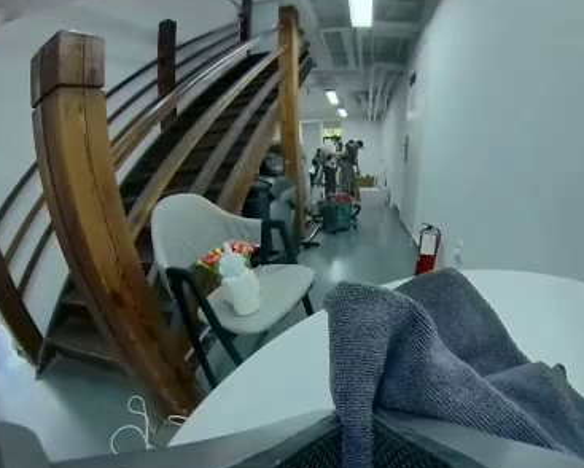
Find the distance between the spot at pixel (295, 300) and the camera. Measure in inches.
31.3 in

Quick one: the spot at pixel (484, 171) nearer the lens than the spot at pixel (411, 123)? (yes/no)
yes

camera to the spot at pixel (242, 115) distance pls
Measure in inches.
59.8 in

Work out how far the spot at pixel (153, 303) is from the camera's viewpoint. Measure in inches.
29.8 in

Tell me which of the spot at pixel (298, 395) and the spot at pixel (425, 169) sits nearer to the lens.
the spot at pixel (298, 395)

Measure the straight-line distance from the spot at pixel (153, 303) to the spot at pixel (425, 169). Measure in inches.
82.2 in

